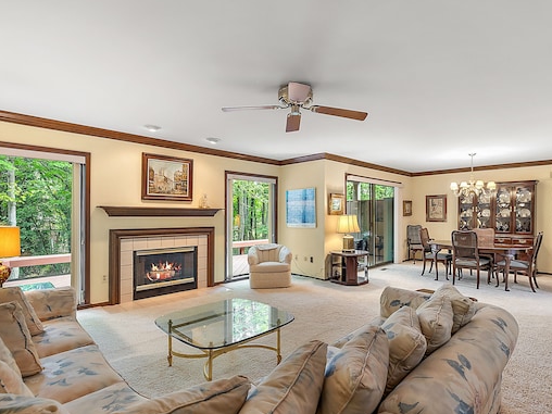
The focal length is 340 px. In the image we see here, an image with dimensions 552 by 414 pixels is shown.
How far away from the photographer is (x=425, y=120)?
12.9 feet

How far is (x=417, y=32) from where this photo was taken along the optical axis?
6.90 ft

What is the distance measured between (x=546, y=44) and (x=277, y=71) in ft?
6.14

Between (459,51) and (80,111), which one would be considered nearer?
(459,51)

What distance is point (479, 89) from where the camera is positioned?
2980 millimetres

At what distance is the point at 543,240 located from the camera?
6.66 meters

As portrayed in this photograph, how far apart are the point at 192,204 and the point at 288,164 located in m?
2.15

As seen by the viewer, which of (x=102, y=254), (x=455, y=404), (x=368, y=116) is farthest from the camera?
(x=102, y=254)

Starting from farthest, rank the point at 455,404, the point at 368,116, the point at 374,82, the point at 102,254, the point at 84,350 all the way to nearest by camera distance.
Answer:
the point at 102,254 > the point at 368,116 > the point at 374,82 > the point at 84,350 > the point at 455,404

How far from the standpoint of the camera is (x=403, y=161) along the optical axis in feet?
22.6

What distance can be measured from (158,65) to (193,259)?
353 cm

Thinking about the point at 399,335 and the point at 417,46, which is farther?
the point at 417,46

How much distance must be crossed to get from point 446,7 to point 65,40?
2414 mm

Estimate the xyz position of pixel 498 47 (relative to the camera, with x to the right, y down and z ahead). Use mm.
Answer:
(1523, -1092, 2248)

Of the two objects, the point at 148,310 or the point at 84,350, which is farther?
the point at 148,310

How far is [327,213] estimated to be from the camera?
6.22 meters

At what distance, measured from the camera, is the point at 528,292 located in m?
5.03

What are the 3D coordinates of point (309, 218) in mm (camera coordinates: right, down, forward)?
(644, 234, 6384)

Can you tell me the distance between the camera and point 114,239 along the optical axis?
4.76 m

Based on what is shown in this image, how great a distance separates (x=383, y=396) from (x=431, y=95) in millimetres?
2856

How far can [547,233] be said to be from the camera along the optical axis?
21.8 feet

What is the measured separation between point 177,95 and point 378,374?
10.1ft

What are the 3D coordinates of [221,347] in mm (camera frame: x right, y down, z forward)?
(-371, 960, 2290)
